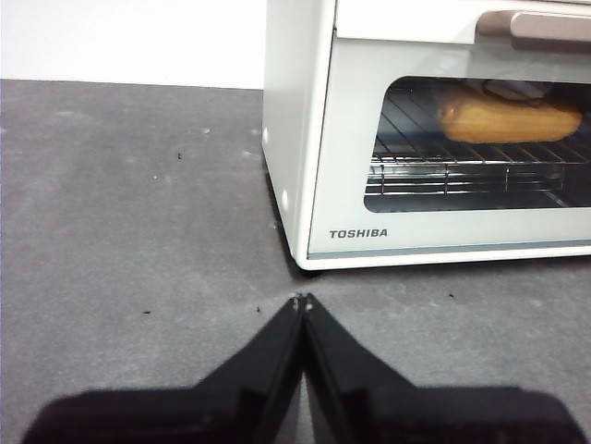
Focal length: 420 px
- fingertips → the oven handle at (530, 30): 172 millimeters
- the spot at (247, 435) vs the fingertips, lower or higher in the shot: lower
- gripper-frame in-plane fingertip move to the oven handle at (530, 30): 104 millimeters right / 86 millimeters up
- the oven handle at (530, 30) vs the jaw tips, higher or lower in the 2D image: higher
